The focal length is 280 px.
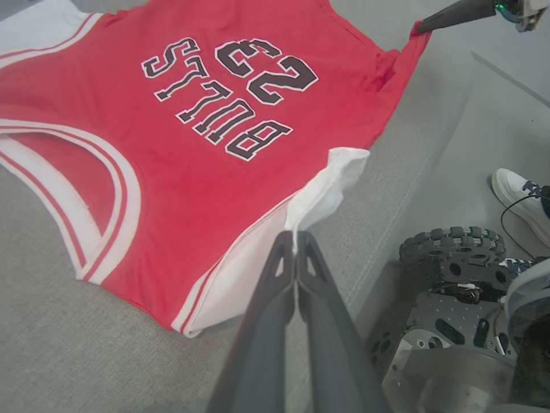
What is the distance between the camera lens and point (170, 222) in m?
0.223

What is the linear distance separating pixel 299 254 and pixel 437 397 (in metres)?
0.370

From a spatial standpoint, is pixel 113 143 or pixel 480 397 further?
pixel 480 397

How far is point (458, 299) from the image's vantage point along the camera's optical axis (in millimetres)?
481

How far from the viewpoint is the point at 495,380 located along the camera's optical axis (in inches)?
11.50

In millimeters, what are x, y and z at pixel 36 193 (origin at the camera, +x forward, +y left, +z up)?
(213, 172, 9)

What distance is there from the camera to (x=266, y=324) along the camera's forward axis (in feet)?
0.214

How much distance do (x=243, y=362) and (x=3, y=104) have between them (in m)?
0.316

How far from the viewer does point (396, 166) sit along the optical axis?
1.012ft

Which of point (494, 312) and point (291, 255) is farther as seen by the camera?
point (494, 312)

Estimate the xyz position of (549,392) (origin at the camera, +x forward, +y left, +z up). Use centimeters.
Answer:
(23.4, -25.3, -17.3)

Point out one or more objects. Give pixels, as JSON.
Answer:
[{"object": "sleeve", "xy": [329, 184]}]

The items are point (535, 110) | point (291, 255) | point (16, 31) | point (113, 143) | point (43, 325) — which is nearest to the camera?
point (291, 255)

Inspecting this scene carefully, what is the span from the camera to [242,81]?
0.297m

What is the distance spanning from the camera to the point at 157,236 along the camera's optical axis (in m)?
0.218

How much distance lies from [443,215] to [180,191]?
65.7 centimetres

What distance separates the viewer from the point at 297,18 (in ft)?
1.241

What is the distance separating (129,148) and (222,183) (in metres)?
0.081
